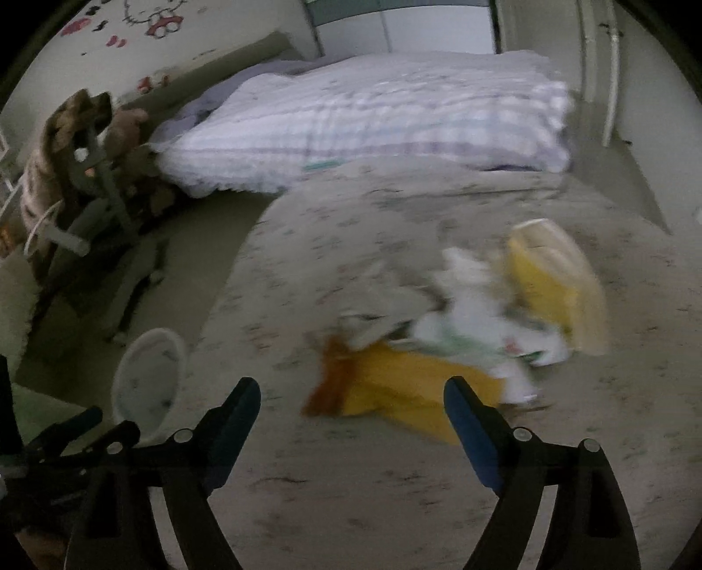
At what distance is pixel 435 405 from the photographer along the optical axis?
0.595 feet

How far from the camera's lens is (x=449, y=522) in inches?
5.73

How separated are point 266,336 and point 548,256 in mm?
281

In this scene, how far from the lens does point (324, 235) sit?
33.7 centimetres

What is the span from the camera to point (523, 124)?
0.21 m

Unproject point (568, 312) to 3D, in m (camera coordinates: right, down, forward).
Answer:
(0.184, 0.003, 0.178)

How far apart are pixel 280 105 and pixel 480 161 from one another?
1.672ft

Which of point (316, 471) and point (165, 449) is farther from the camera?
point (316, 471)

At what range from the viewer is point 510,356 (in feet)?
0.57

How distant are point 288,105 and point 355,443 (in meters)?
0.65

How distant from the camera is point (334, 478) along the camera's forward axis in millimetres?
184

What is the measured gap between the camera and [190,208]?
1.22 metres

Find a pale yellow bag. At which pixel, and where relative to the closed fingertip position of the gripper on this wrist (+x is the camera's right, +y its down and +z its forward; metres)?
(557, 285), offset (0.177, -0.057, 0.057)

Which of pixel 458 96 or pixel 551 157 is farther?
pixel 458 96

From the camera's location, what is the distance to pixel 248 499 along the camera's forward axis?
183 millimetres

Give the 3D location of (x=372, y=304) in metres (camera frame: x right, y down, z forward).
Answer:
(0.016, -0.004, 0.231)

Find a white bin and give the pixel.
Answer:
(147,382)

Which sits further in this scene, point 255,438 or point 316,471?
point 255,438

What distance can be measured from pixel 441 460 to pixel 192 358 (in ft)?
0.96
